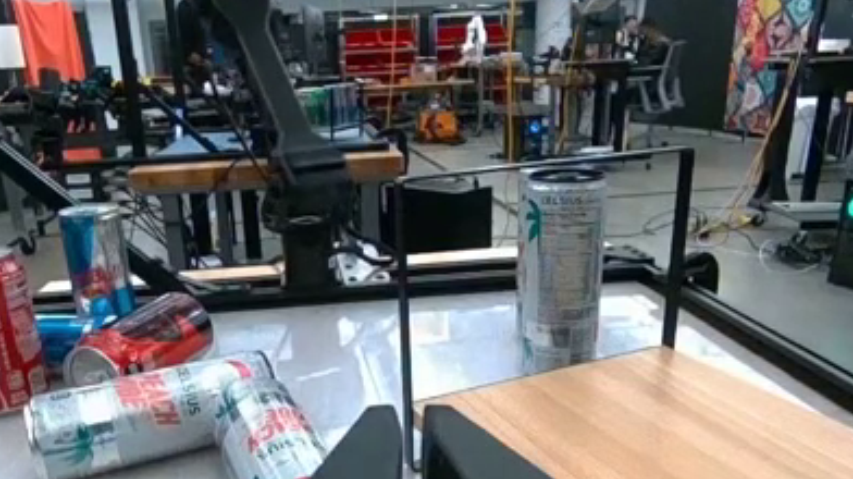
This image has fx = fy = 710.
Query: To stop the white canned beverage at pixel (116, 423) from being pushed sideways into the silver can at pixel (566, 192), which side of the white canned beverage at pixel (116, 423) should a stopper go on, right or left, as the camera sees it? Return JSON.
Result: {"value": "right"}
Query: Someone faces the lens and wants the silver can at pixel (566, 192). Starting from the white canned beverage at pixel (116, 423), which way should they reach, their left or right? Return JSON.
Result: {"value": "left"}
Query: With y pointing up, when moving the mouse from the white canned beverage at pixel (116, 423) to the silver can at pixel (566, 192), is the vertical offset positive or negative? Return JSON.
Result: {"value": "positive"}
